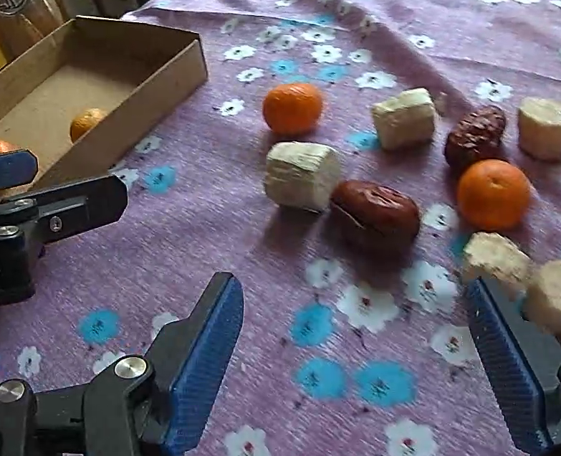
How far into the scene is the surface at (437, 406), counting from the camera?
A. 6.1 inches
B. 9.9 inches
A
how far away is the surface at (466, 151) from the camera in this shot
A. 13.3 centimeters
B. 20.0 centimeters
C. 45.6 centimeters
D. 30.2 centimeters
B
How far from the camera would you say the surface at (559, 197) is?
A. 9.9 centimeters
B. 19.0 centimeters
B
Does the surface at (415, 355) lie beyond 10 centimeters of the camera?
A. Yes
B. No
A
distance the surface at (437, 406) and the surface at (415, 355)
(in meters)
0.024 meters
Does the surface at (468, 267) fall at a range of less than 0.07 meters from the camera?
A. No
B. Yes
A
